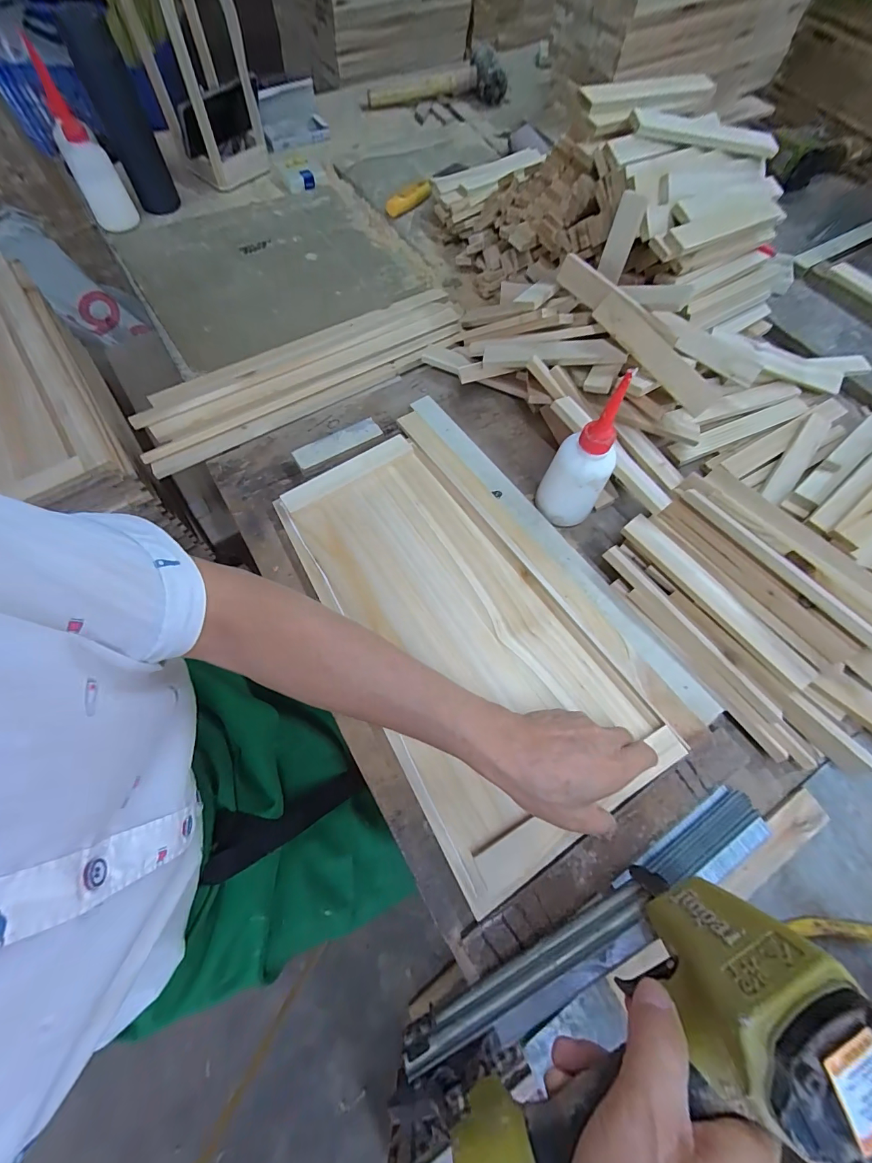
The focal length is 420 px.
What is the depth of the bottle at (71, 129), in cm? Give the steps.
Edges: (23, 36), (128, 231)
Physical size ≈ 34.6 cm
Apparent size = sqrt((128 - 23)^2 + (231 - 36)^2) = 221 px
Depth = focal length * physical size / apparent size = 420 * 34.6 / 221 = 65.8 cm
